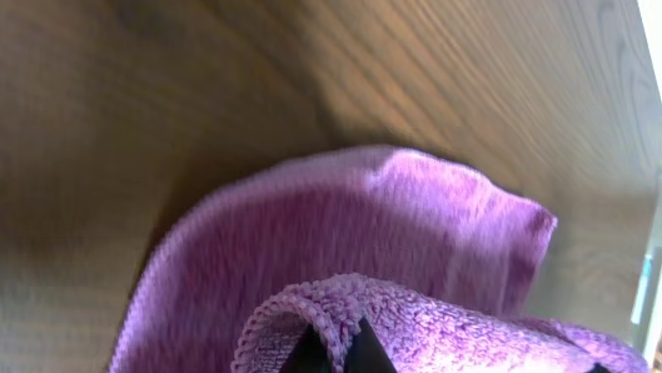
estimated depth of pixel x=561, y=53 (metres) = 0.345
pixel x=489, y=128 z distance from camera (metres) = 0.276
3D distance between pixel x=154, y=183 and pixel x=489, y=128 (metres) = 0.223
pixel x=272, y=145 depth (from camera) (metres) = 0.160
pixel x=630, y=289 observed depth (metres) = 0.691
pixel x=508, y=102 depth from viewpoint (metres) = 0.290
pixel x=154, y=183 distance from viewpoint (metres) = 0.131
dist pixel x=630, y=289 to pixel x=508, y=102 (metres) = 0.610
